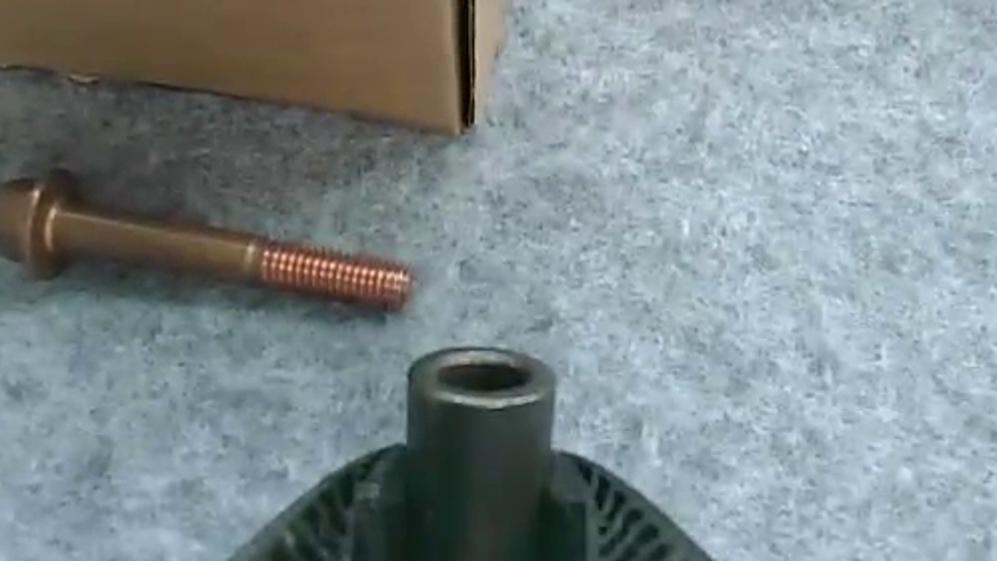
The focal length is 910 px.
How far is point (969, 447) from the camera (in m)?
0.167
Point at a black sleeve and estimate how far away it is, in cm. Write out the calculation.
Location: (475, 491)
Endpoints: (405, 494), (541, 505)
Size in the image = √((541 - 405)² + (505 - 494)²) = 136 px
Physical size ≈ 1.7 cm
Depth = focal length · physical size / size in the image = 910 · 1.7 / 136 = 11.4 cm
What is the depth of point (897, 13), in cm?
20.5
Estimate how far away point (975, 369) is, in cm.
17.3
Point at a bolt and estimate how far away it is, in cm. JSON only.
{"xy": [197, 249], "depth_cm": 16.3}
